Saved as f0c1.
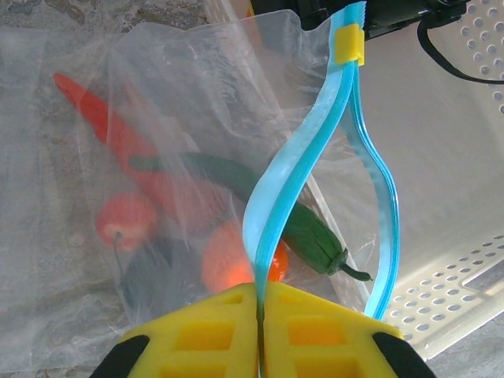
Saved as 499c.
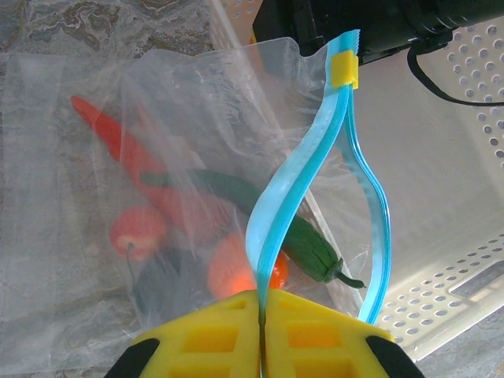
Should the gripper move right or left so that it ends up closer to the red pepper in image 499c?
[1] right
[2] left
[2] left
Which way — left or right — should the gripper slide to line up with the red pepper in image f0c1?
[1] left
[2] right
[1] left
